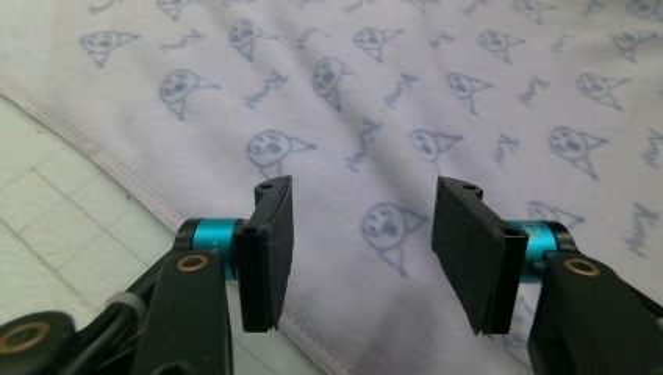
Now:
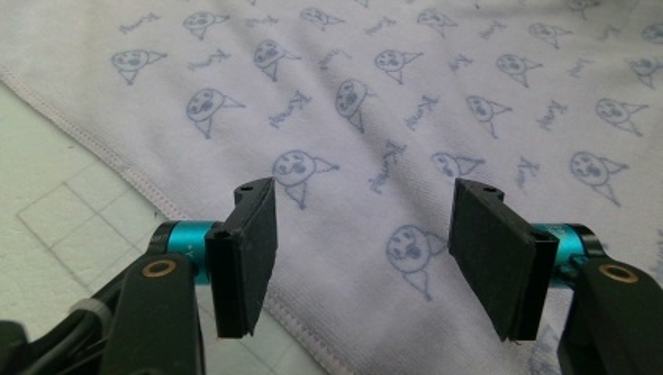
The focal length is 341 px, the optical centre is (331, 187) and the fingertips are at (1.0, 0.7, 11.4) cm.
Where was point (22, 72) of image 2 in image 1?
out of view
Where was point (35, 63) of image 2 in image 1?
[1, 46]
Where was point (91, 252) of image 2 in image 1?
[61, 237]
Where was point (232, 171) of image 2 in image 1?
[205, 152]
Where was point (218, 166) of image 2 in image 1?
[191, 148]
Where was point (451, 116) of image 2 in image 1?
[430, 93]
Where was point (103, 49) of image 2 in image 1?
[72, 30]
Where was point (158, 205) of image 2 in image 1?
[130, 188]
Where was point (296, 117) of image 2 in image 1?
[272, 97]
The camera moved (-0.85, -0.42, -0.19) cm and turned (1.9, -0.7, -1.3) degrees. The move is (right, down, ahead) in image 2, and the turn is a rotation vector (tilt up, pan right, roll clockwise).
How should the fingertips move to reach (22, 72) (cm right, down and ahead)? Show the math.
Match in image 1: out of view, so can't triangulate
Depth ≈ 18.1 cm
Right of the camera ≈ -16.6 cm
Down from the camera ≈ -6.2 cm
From the fingertips = (right, down, depth) - fingertips = (-16.6, -6.2, 18.1) - (1.0, 0.7, 11.4) = (-17.6, -6.9, 6.7) cm
Between the fingers? no
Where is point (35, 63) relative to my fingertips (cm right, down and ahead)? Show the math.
Match in image 1: (1, 46)
Lens distortion: small, but the shift is too small to rely on once the turn is undone
Depth ≈ 18.5 cm
Right of the camera ≈ -16.3 cm
Down from the camera ≈ -6.8 cm
From the fingertips = (right, down, depth) - fingertips = (-16.3, -6.8, 18.5) - (1.0, 0.7, 11.4) = (-17.3, -7.5, 7.1) cm
Between the fingers? no
